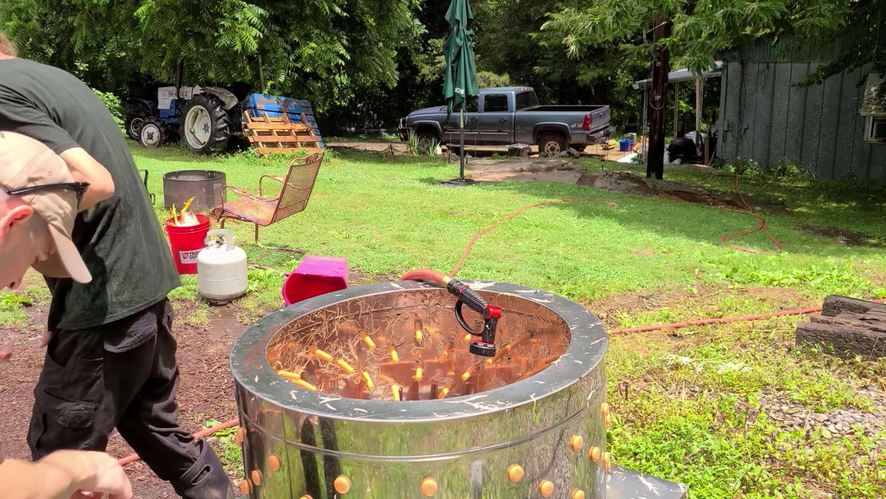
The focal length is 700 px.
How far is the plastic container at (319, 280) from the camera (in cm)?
392.4
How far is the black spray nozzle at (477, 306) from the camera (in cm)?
197.9
